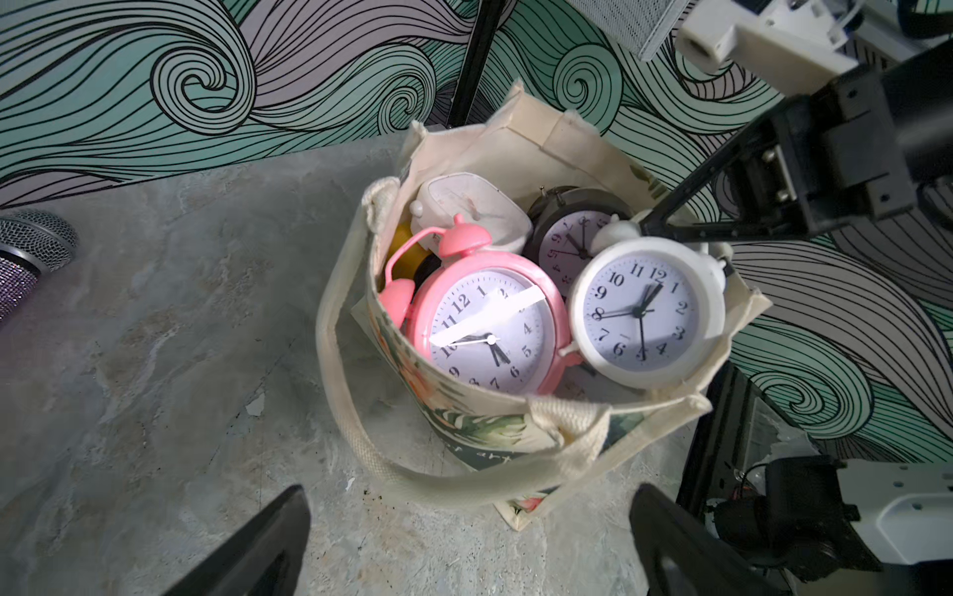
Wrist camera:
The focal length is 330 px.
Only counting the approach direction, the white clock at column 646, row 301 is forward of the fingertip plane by 13.6 cm.
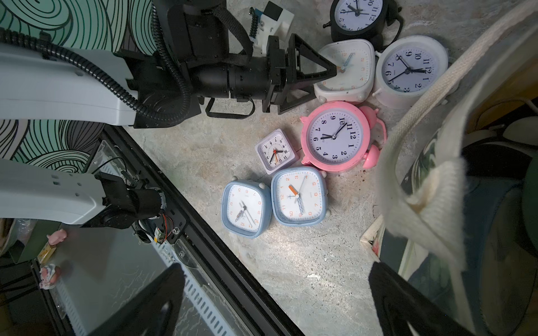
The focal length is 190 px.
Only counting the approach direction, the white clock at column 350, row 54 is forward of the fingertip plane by 29.3 cm.
